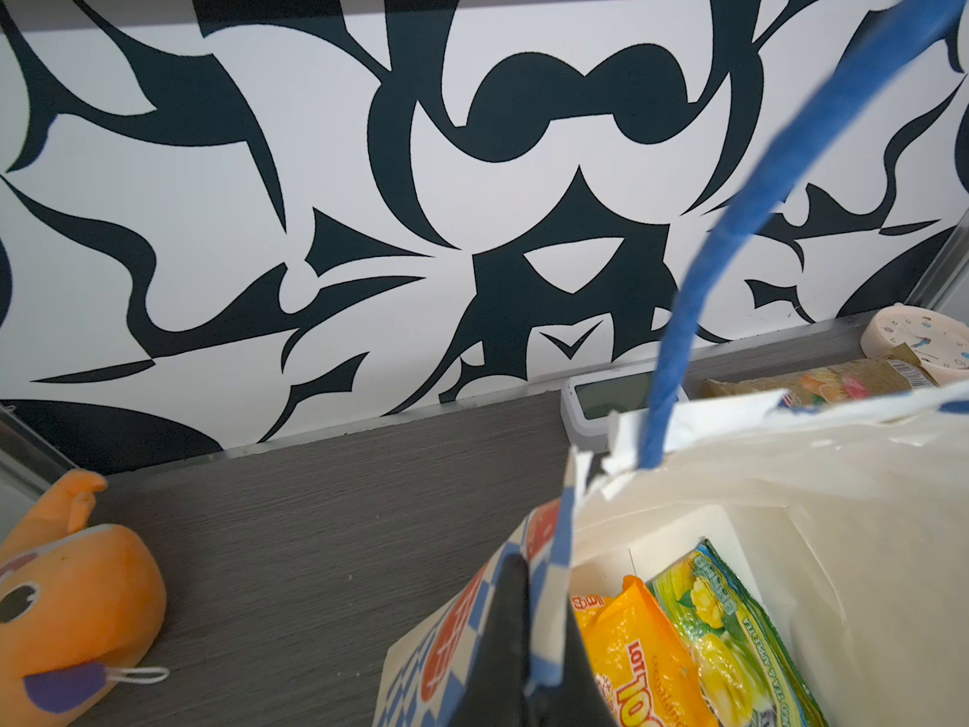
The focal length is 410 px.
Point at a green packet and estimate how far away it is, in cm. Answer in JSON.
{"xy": [756, 690], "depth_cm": 24.5}
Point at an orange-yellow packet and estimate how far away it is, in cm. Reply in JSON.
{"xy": [639, 685], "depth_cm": 24.2}
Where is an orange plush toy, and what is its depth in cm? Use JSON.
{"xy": [65, 609], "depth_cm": 27.5}
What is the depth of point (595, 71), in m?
0.36
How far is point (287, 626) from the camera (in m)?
0.34
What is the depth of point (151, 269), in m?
0.36
